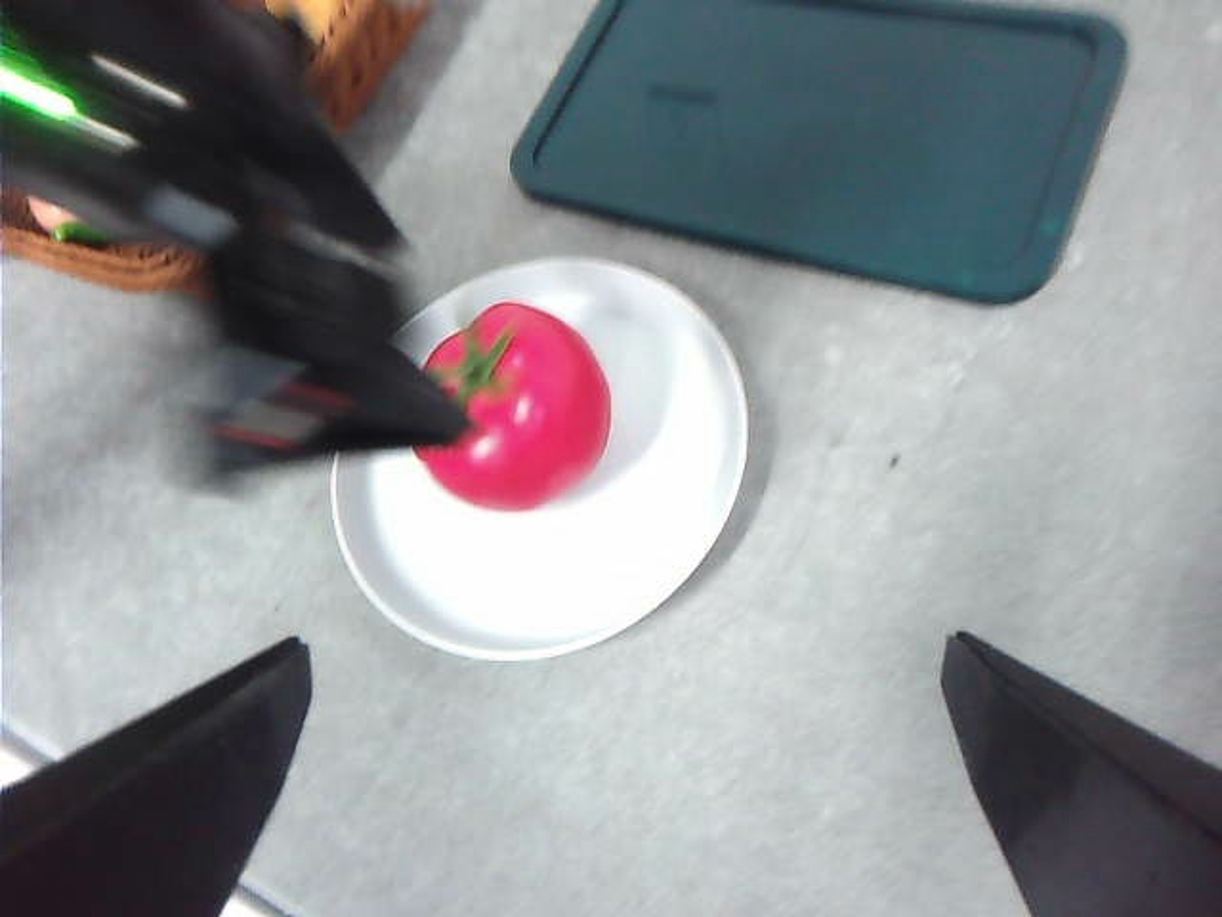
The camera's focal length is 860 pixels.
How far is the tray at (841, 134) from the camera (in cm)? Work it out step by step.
Real span: about 27.1 cm
Edge pixels: (565, 57), (1093, 170)
Span in pixels = sqrt((1093 - 565)^2 + (170 - 57)^2) = 540 px
Depth = focal length * real span / span in pixels = 860 * 27.1 / 540 = 43.2 cm
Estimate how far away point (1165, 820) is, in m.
0.08
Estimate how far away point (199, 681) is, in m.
0.38
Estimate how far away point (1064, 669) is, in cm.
30.3
